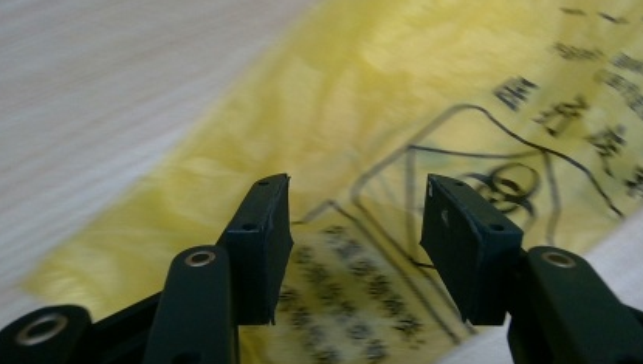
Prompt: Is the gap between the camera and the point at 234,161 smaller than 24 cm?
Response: Yes

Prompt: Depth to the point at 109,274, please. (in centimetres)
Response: 12 cm

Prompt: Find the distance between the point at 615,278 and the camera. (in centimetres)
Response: 12 cm

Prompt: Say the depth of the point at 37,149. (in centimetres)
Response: 14 cm

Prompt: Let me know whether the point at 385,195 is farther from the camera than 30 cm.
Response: No

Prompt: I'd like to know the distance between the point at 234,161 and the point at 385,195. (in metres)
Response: 0.06 m

